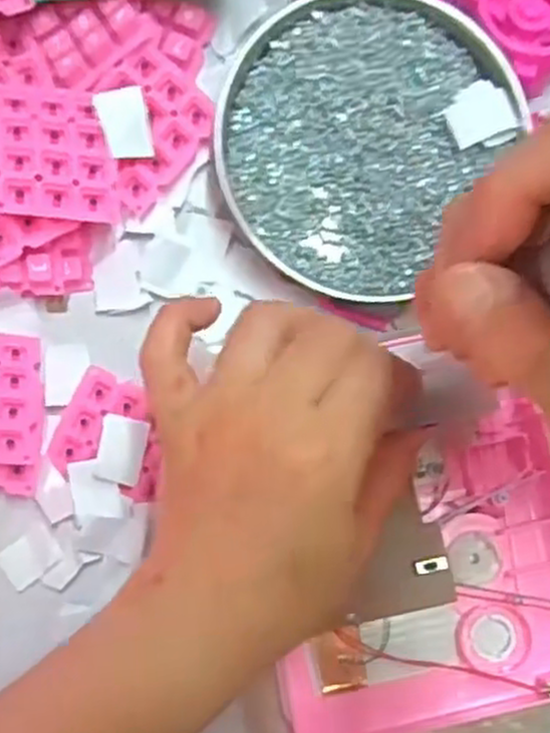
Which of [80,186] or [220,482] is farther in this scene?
[80,186]

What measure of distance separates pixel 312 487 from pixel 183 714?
0.087 metres

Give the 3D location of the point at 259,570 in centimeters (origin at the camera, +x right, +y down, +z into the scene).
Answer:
(-0.5, 6.6, 24.7)

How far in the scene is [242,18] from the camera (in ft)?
1.294

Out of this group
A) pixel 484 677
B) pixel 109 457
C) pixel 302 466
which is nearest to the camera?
pixel 302 466

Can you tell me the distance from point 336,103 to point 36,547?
24.4 cm

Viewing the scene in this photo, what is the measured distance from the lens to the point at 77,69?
0.373 m

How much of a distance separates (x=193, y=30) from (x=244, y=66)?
3.4 cm

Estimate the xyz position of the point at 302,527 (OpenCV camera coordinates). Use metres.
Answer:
(0.009, 0.052, 0.245)

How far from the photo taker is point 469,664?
1.028 feet

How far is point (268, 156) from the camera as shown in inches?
14.89

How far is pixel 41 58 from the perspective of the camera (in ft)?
1.250

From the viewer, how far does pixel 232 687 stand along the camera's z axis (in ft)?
0.812

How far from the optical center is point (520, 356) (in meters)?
0.183

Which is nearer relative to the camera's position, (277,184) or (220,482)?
(220,482)

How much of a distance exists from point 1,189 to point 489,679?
288mm

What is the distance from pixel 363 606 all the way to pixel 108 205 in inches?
8.06

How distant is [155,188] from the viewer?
37.6cm

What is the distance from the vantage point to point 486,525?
33.0cm

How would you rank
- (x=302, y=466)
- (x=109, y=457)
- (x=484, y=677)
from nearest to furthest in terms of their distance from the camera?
(x=302, y=466)
(x=484, y=677)
(x=109, y=457)

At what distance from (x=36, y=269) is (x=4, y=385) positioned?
0.174 feet

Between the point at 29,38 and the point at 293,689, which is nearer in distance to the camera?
the point at 293,689

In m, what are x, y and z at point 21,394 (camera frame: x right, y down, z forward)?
(-0.112, 0.014, 0.355)
